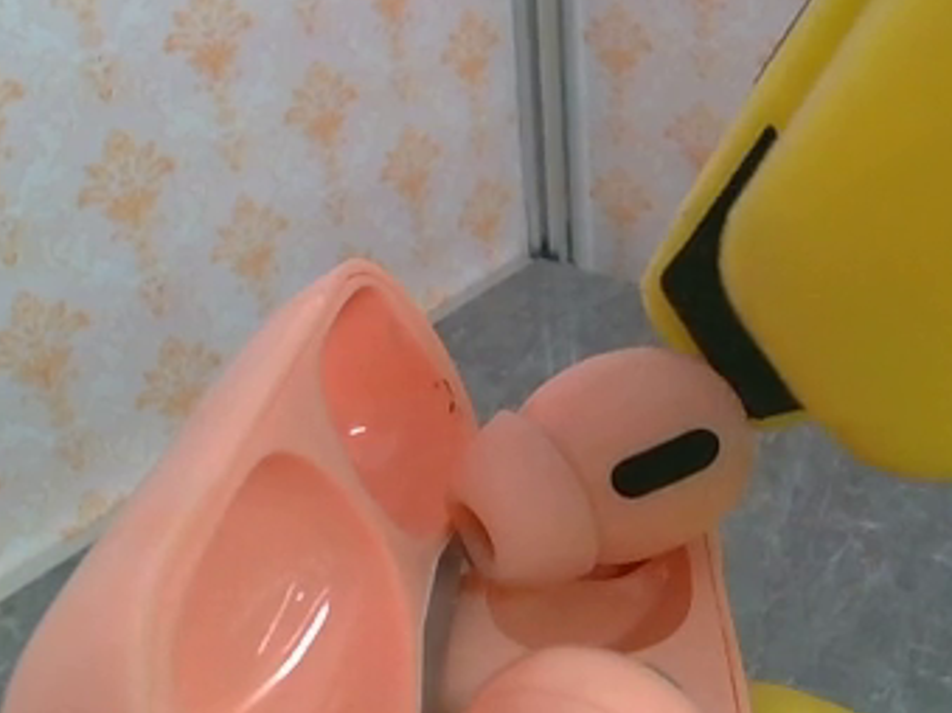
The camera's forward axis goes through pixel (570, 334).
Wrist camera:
Query: Provide the 3D position vector of the pink earbud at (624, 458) in the camera's frame, axes x right, y down, z forward, in cm.
Result: 0.4, 0.9, 7.8
